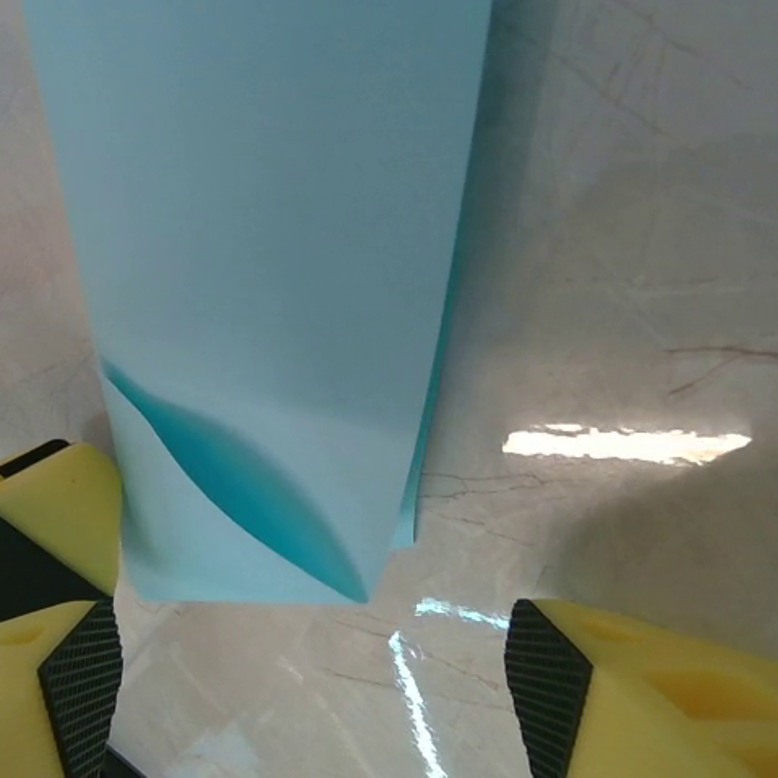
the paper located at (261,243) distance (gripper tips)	6.1cm
